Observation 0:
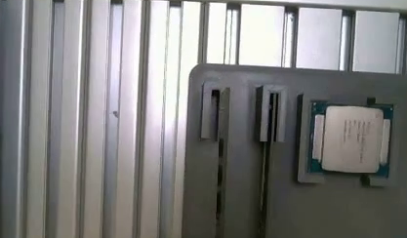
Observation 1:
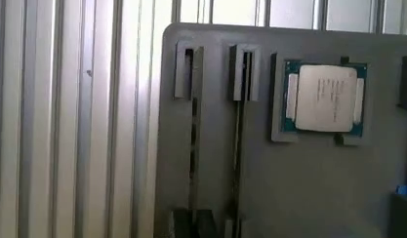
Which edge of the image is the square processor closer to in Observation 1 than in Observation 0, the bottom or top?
top
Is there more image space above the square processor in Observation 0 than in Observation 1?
yes
